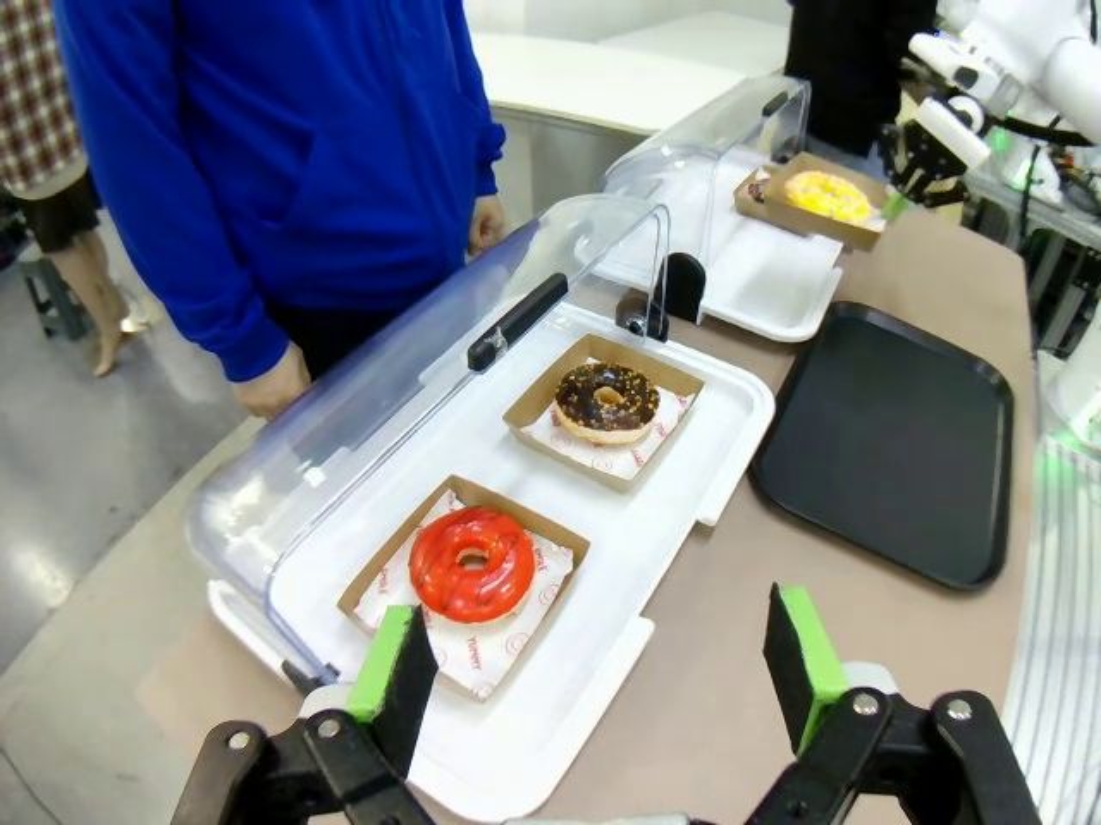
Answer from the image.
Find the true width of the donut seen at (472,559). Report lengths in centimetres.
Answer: Something like 9.0 cm.
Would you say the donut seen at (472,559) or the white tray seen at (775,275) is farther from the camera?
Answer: The white tray lies farther out.
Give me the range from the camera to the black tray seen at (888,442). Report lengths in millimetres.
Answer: Depth: 558 mm.
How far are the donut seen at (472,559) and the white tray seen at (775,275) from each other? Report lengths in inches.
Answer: Looks like 20.8 in.
